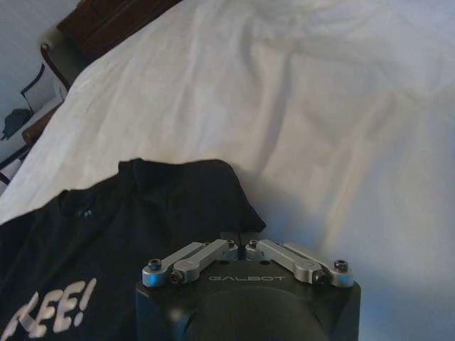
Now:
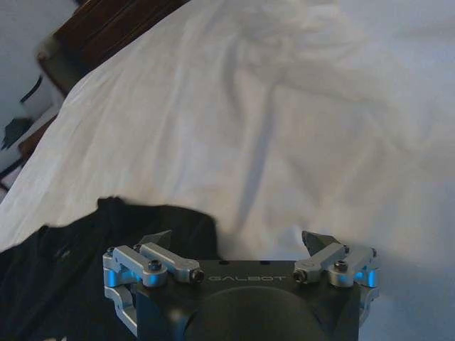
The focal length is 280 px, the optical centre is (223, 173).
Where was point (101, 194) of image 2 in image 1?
[120, 159]
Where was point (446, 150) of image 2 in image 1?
[453, 92]
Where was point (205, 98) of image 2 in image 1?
[222, 69]
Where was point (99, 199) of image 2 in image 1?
[120, 163]
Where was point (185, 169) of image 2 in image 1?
[205, 131]
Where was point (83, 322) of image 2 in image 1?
[112, 263]
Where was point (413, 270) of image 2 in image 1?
[425, 179]
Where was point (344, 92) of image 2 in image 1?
[357, 57]
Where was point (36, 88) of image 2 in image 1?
[37, 79]
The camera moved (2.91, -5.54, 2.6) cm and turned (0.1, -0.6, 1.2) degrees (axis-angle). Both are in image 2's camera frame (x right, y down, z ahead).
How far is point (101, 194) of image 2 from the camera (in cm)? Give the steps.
Match in image 1: (120, 159)
Lens distortion: small
With the camera's turn undone = (120, 159) rotated by (-0.1, 0.6, -1.2) degrees = (123, 162)
Shift in y = 162 − 194 = -32 px
Pixels from centre = 162 − 173 = -11 px
Depth = (focal length × move down − pixels from centre × move ahead) ÷ shift = (280 × (-5.54) − (-11) × 2.6) ÷ (-32) = (-1551.2 − (-28.6)) ÷ (-32) = -1522.6 ÷ (-32) = 47.6 cm
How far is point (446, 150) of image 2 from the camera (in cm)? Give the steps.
Match in image 1: (453, 92)
Lens distortion: small
With the camera's turn undone = (453, 92) rotated by (-0.1, 0.6, -1.2) degrees = (456, 87)
Shift in y = 87 − 150 = -63 px
Pixels from centre = 87 − 173 = -86 px
Depth = (focal length × move down − pixels from centre × move ahead) ÷ shift = (280 × (-5.54) − (-86) × 2.6) ÷ (-63) = (-1551.2 − (-223.6)) ÷ (-63) = -1327.6 ÷ (-63) = 21.1 cm
